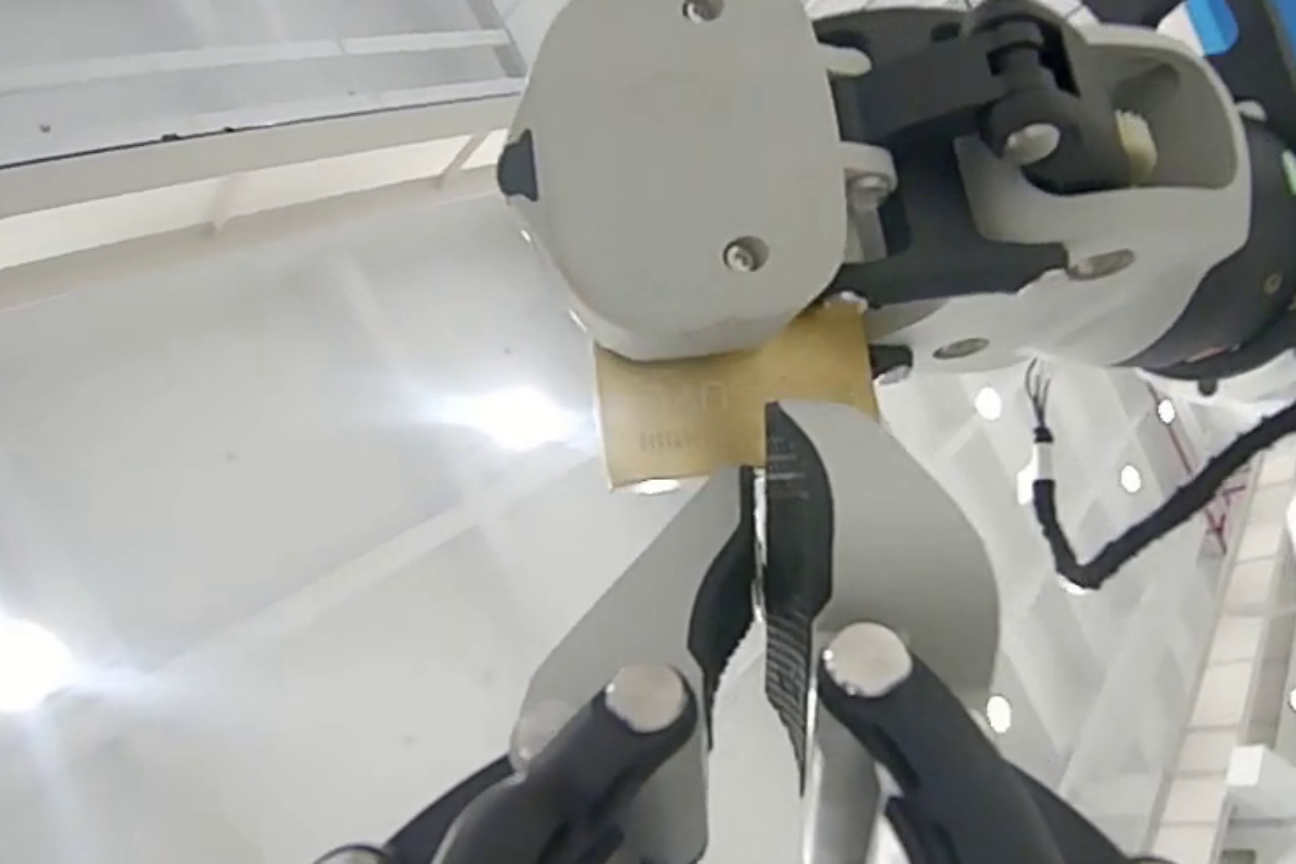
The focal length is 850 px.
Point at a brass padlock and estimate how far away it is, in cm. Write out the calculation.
Position in the image: (727, 411)
Opposite edges: (600, 421), (870, 372)
Size in the image = √((870 − 600)² + (421 − 372)²) = 274 px
Physical size ≈ 4.2 cm
Depth = focal length × physical size ÷ size in the image = 850 × 4.2 ÷ 274 = 13.0 cm
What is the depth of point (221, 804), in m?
2.994
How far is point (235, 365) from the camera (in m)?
3.386
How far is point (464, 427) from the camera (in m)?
3.880
